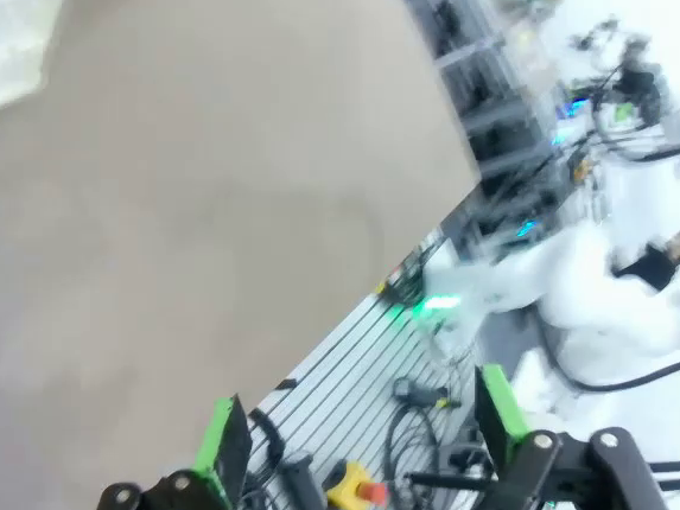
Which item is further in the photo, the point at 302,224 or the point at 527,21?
the point at 527,21

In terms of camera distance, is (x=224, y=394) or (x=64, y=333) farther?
(x=224, y=394)

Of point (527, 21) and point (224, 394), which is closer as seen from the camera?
point (224, 394)

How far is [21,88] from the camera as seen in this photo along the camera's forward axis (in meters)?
0.30

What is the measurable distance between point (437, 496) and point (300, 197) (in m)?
0.65

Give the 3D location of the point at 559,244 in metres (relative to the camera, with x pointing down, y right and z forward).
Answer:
(-0.019, 0.387, 0.692)

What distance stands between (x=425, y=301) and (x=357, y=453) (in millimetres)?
330

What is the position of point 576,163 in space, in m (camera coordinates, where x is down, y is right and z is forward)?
(-0.494, 1.255, 2.024)

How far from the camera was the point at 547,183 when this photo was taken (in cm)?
207.0

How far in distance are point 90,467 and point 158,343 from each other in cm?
13.8

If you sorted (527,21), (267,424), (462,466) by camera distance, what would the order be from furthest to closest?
(527,21) > (462,466) > (267,424)

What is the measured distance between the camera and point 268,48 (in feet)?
1.78

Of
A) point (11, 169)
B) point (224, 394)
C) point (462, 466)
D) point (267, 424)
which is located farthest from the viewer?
point (462, 466)

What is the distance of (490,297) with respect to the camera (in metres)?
0.80

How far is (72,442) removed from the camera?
29.3cm

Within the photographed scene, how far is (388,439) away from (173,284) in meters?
0.55

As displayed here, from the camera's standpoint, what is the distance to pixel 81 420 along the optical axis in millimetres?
305

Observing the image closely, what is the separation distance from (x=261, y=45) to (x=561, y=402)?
3.757 feet

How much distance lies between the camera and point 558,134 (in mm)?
1909

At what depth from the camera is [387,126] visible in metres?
0.69

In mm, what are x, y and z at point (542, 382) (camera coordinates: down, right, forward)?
(359, 576, 1092)

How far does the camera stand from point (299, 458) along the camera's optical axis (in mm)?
596

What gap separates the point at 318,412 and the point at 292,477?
0.411ft
